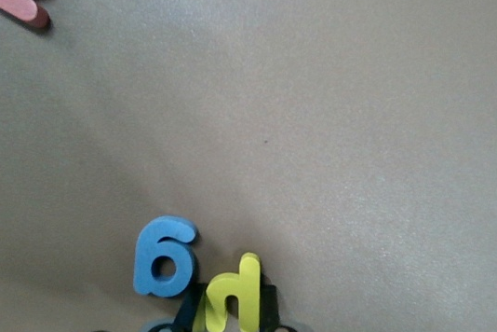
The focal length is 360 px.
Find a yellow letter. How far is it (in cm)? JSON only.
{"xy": [243, 285], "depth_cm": 14.9}
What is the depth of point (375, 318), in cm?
16.2
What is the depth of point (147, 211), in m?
0.151
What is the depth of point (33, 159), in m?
0.146
